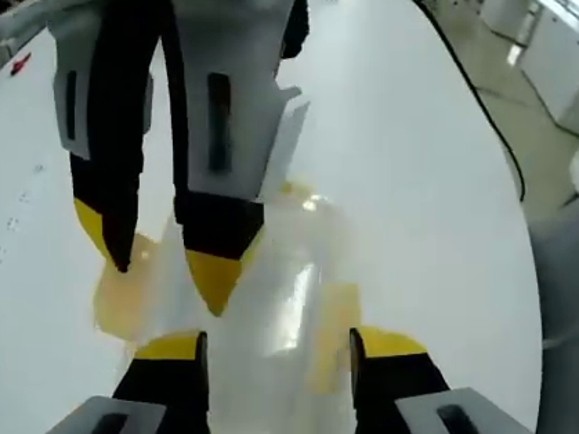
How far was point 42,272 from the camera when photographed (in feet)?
0.714

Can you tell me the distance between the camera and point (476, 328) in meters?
0.207

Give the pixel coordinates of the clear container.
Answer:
(272, 333)

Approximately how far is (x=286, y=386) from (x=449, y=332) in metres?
0.139

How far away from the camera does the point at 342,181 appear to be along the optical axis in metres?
0.277

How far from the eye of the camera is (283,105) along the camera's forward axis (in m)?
0.069

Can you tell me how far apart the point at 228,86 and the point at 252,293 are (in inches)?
7.26

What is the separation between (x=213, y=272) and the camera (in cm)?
10.0

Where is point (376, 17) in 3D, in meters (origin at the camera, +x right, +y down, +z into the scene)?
(0.182, -0.399, 0.475)

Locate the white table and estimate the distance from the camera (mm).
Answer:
[424,167], 288 mm

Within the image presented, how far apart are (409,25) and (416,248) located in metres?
0.486

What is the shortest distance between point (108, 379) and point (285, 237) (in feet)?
0.652

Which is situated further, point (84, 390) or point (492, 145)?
point (492, 145)

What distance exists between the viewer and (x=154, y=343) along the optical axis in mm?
89

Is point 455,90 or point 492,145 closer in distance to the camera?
point 492,145

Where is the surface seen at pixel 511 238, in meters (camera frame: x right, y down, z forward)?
(0.238, 0.028, 0.248)

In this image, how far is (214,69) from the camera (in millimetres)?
64

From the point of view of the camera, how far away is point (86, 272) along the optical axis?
0.223 meters

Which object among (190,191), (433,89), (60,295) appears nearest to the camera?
(190,191)
